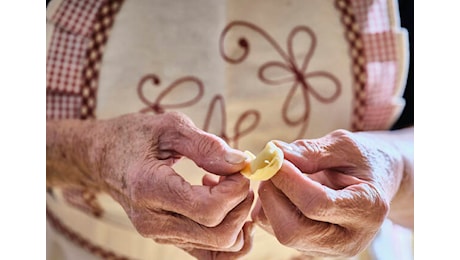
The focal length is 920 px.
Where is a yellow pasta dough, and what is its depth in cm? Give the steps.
Location: (264, 163)
Edges: (246, 177), (281, 150)
Size in pixels = √((281 − 246)² + (177 − 150)²) = 44 px
True size ≈ 3.6 cm
Distance from the camera = focal length × true size ÷ size in pixels = 920 × 3.6 ÷ 44 = 75.3 cm
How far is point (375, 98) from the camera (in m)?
0.994
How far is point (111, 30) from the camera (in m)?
0.990
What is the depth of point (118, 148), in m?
0.865
